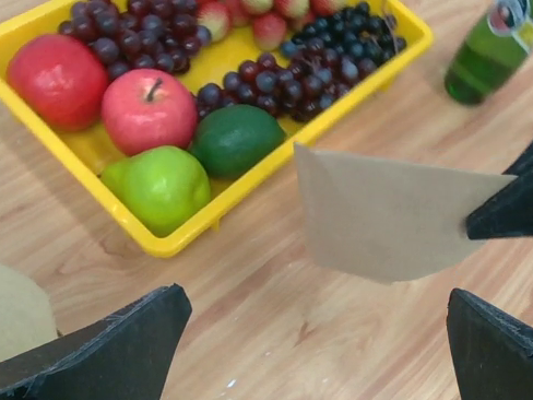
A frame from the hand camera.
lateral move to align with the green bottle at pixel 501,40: right by 184 millimetres
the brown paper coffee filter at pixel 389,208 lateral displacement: right by 39 millimetres
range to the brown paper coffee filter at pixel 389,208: 244 millimetres
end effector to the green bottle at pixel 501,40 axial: 367 millimetres
